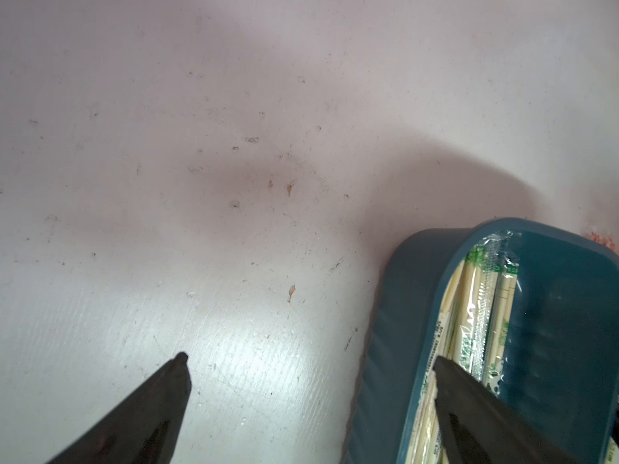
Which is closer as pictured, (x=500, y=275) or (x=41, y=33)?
(x=41, y=33)

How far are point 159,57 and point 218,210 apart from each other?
8.2 centimetres

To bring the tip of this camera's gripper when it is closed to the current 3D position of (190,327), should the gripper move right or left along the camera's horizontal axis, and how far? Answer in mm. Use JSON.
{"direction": "left", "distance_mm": 69}

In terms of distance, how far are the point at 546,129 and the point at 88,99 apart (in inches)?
12.80

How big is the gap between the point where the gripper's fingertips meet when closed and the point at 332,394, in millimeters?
105

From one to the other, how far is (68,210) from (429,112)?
22.7cm

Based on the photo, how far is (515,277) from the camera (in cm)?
21.2

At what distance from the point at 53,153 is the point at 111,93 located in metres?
0.04

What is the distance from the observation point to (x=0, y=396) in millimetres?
129

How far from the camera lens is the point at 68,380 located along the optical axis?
13.7cm

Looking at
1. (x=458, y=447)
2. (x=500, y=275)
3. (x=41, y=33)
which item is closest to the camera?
(x=458, y=447)

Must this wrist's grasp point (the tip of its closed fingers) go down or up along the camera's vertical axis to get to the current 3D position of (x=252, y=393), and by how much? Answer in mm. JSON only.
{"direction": "down", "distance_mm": 47}

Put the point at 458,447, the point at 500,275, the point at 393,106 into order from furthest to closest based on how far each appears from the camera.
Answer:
the point at 500,275 > the point at 393,106 > the point at 458,447

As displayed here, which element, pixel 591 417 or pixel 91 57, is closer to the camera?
pixel 91 57

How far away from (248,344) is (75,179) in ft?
0.41

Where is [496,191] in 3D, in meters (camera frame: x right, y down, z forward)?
(0.150, -0.030, 0.209)

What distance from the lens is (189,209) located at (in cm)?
14.6

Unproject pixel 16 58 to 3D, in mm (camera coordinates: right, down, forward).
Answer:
(-138, -76, 119)

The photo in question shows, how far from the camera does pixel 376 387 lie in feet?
0.53

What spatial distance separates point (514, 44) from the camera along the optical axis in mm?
203

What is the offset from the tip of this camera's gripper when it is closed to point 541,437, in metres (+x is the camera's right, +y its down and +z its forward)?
(0.055, -0.005, -0.035)

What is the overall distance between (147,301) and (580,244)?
25.4 cm

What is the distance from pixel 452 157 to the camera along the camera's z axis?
0.636ft

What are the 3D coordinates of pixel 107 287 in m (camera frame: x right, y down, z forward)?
(-0.108, 0.028, 0.138)

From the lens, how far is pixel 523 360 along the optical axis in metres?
0.22

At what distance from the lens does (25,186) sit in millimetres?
124
